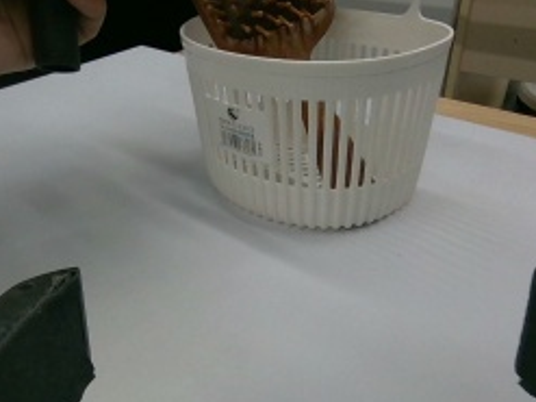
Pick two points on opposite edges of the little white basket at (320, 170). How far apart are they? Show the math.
Actual size ≈ 13.5 cm
Edge pixels: (201, 129), (434, 106)
Size in the image = √((434 − 201)² + (129 − 106)²) = 234 px
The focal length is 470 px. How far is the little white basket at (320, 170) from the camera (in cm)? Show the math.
Distance from the camera = focal length × actual size / size in the image = 470 × 13.5 / 234 = 27.1 cm
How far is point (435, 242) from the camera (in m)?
0.274
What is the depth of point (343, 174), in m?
0.261
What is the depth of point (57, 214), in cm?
31.8
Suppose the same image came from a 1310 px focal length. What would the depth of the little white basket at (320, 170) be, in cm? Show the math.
Distance from the camera = focal length × actual size / size in the image = 1310 × 13.5 / 234 = 75.6 cm
